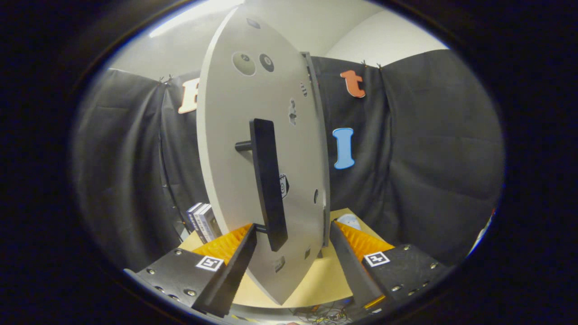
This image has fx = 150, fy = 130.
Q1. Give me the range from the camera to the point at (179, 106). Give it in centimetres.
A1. around 68.5 cm

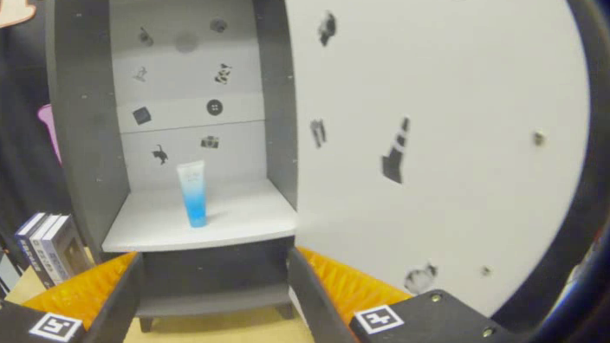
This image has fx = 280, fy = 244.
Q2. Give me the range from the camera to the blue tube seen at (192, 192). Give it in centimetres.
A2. around 43.6 cm

